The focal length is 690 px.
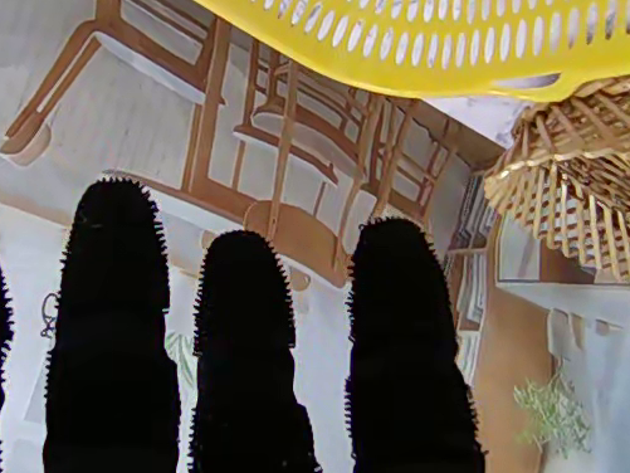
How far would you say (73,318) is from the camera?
0.10 metres

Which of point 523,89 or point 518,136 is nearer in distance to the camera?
point 523,89

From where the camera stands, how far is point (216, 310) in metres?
0.11

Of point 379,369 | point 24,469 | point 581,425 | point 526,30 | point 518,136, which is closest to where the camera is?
point 379,369

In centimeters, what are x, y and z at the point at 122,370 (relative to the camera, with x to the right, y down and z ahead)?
(-2.7, 1.9, 9.5)

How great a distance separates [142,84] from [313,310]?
30.3cm

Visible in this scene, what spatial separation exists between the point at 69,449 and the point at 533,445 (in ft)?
3.65

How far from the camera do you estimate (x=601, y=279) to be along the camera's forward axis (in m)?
1.26

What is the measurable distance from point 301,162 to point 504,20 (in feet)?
1.68

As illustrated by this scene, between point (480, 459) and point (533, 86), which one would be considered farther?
point (533, 86)

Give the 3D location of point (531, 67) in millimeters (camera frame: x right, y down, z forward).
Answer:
(75, -59, 243)

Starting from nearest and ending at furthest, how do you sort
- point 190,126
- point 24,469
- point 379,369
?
1. point 379,369
2. point 24,469
3. point 190,126

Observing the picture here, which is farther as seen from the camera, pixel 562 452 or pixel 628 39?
pixel 562 452

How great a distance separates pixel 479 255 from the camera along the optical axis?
3.413 ft

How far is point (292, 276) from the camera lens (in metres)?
0.74

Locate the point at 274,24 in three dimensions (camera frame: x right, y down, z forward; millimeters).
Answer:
(-17, -86, 274)

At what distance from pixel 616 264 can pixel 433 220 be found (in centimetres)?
47.2

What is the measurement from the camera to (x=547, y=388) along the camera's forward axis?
113.9 cm

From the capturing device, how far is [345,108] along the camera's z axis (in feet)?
2.66

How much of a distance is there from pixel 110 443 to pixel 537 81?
0.674 ft

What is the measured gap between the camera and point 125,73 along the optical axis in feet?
2.06

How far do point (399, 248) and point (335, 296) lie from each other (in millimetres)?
671

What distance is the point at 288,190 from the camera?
29.23 inches
